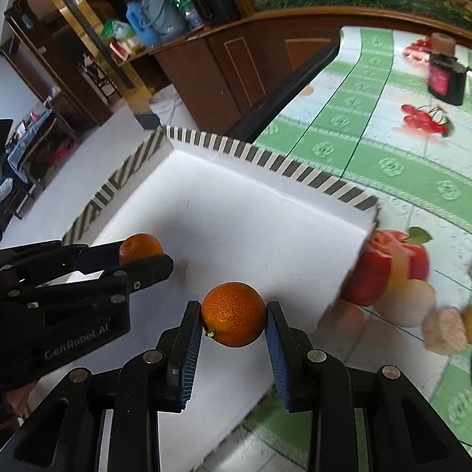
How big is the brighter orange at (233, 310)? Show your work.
True size: about 3.0 cm
Edges: (233, 281), (233, 347)
Size in the image = 347 - 281 = 66 px
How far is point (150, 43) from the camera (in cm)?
104.1
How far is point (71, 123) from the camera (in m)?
2.777
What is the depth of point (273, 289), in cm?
16.5
